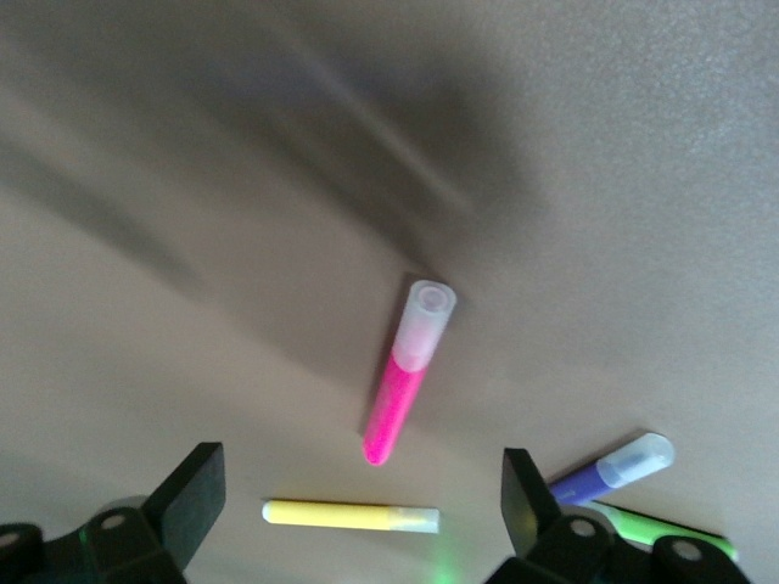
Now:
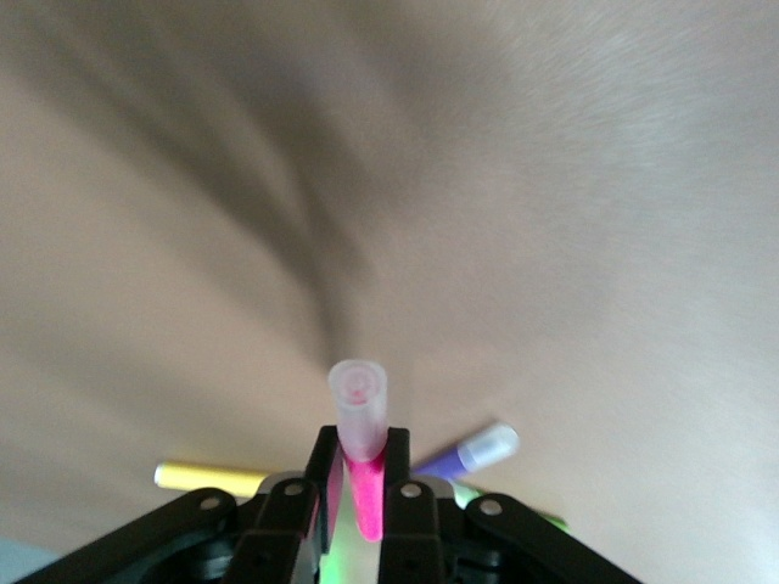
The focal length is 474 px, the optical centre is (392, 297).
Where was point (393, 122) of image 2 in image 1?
[511, 78]
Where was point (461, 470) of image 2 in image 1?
[603, 487]
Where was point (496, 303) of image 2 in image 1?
[646, 291]
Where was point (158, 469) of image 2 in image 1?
[266, 507]
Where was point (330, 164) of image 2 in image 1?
[432, 149]
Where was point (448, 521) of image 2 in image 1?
on the gripper
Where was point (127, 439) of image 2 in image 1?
[232, 481]
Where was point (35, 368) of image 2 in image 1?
[138, 419]
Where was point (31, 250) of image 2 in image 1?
[117, 301]
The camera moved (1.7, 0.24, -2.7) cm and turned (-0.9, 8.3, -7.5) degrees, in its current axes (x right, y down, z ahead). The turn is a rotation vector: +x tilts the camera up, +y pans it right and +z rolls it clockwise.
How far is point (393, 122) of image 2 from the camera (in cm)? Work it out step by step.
In image 1: (511, 78)
Lens distortion: small
Corrected for the turn = (511, 78) rotated by (0.9, -8.3, 7.5) degrees = (468, 88)
Parallax in x = 468 - 393 = 75 px
Pixels from centre = 468 - 392 = 76 px
Depth = (focal length * move right - pixels from centre * move ahead) / parallax = (474 * 1.7 - 76 * (-2.7)) / 75 = (805.8 - (-205.2)) / 75 = 1011 / 75 = 13.5 cm
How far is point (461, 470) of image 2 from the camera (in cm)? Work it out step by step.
In image 1: (603, 487)
Lens distortion: small
Corrected for the turn = (603, 487) rotated by (0.9, -8.3, 7.5) degrees = (500, 490)
Parallax in x = 500 - 461 = 39 px
Pixels from centre = 500 - 392 = 108 px
Depth = (focal length * move right - pixels from centre * move ahead) / parallax = (474 * 1.7 - 108 * (-2.7)) / 39 = (805.8 - (-291.6)) / 39 = 1097.4 / 39 = 28.1 cm
